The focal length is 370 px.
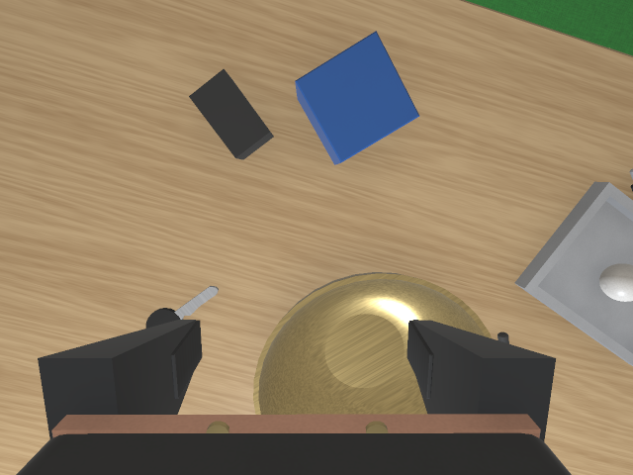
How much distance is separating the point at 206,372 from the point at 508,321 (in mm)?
219

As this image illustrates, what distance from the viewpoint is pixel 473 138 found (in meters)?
0.239

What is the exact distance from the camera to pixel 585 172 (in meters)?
0.245

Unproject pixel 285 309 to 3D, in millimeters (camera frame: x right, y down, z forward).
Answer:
(-22, 50, 256)

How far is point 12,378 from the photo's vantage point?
0.852 feet

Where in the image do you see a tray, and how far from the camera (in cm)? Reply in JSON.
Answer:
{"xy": [583, 264], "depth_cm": 25.2}

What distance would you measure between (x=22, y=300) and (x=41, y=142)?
0.107m

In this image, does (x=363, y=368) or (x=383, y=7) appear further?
(x=363, y=368)

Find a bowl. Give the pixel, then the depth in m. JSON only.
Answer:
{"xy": [353, 347], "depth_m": 0.258}

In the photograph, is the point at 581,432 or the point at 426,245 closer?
the point at 426,245

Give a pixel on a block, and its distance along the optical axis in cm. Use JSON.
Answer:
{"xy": [355, 99], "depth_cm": 18.8}

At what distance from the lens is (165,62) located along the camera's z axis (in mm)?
227

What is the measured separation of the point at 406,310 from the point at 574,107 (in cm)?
17.0

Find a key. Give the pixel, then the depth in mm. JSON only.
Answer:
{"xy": [182, 311], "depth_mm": 251}

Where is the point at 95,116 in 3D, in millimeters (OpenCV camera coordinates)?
(-139, -76, 231)

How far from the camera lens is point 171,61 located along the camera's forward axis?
0.227m

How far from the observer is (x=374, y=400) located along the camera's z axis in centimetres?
26.3

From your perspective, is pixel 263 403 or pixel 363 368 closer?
pixel 263 403

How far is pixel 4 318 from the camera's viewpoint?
252mm

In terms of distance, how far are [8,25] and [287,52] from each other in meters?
0.168

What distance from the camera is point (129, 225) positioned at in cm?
24.3
